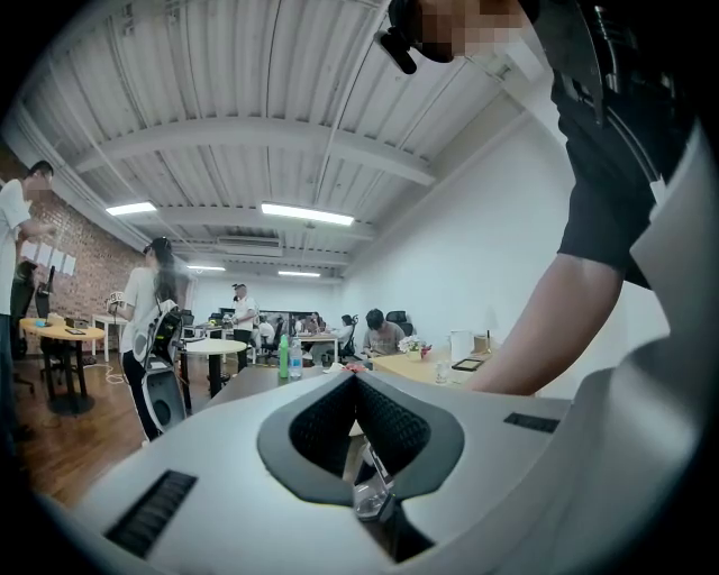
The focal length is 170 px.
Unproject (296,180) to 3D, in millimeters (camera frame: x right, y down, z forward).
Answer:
(-929, -1583, 2216)

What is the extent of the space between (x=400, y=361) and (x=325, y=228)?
110.92 inches

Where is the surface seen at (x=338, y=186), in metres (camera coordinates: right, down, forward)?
(-0.305, -1.557, 2.438)

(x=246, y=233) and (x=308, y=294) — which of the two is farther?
(x=308, y=294)

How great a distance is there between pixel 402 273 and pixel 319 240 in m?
2.54

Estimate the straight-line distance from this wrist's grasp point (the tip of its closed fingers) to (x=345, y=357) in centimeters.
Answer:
406.2

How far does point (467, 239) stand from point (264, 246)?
3.92 meters

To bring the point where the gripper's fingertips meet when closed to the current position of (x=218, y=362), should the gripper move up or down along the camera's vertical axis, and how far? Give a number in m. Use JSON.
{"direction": "down", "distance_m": 0.856}

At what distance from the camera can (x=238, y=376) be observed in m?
0.78

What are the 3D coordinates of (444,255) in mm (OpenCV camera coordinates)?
(1087, -382, 1986)

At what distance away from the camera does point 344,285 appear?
17.619 ft

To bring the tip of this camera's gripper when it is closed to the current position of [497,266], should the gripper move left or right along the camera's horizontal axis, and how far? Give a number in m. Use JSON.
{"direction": "right", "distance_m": 1.334}

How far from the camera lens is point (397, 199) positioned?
108.61 inches

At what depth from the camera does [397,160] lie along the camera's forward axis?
5.485ft

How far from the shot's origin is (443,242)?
2.00m

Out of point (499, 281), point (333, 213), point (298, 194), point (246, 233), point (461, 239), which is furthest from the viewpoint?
point (246, 233)

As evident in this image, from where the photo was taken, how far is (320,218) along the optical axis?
221.5 cm

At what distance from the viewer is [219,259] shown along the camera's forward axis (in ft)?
13.51

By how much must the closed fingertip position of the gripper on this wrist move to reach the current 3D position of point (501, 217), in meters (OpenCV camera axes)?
(1.381, -0.717, 1.175)

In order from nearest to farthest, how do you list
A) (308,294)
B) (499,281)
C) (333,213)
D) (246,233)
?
(499,281), (333,213), (246,233), (308,294)

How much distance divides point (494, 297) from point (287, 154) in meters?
2.88

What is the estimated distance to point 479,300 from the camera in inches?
60.65

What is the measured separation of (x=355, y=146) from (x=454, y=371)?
211.1 cm

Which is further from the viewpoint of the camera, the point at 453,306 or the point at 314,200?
the point at 314,200

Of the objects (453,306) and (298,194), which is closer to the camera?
(453,306)

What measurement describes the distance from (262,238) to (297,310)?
96.85 inches

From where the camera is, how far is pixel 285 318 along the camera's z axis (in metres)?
4.96
